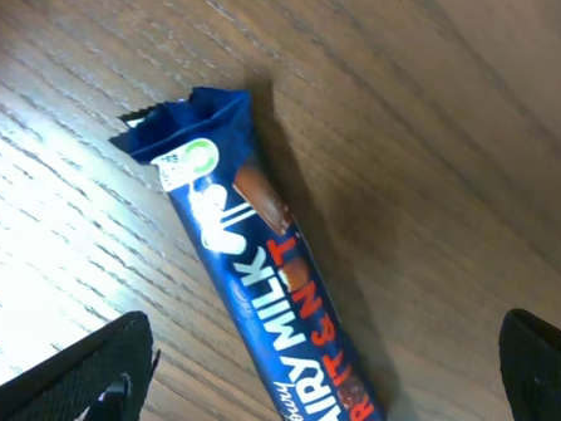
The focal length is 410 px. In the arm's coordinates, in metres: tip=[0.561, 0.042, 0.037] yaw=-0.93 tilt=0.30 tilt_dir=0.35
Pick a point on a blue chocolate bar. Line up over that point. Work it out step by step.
Blue chocolate bar: pixel (256, 282)
Spot straight below the gripper: (311, 296)
Error right in the picture ≈ -0.016 m
Error up in the picture ≈ 0.006 m
Picture right, in the arm's axes = (cos(yaw), sin(yaw)) = (cos(-0.93), sin(-0.93)) = (0.598, -0.802)
Picture up, in the arm's axes = (-sin(yaw), cos(yaw)) = (0.802, 0.598)
Move = error right × picture right + error up × picture up = -0.016 × (0.598, -0.802) + 0.006 × (0.802, 0.598) = (-0.005, 0.016) m
New position = tip + move = (0.561, 0.042) + (-0.005, 0.016) = (0.556, 0.058) m
Distance to move = √((-0.005)² + 0.016²) = 0.017 m
Lined up before moving (within 0.02 m)? 0.017 < 0.02, so yes
